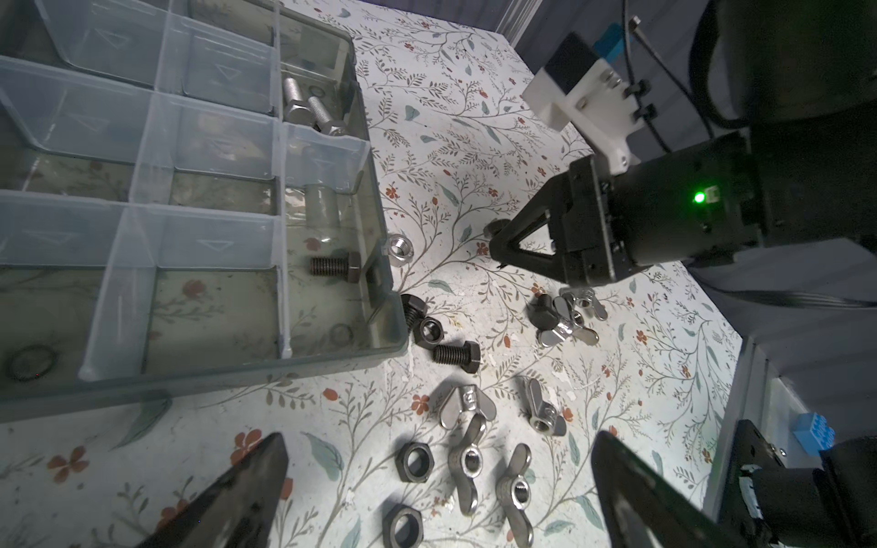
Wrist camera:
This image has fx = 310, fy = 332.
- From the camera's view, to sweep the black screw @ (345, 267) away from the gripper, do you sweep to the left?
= yes
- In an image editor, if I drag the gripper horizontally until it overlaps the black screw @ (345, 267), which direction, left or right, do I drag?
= left
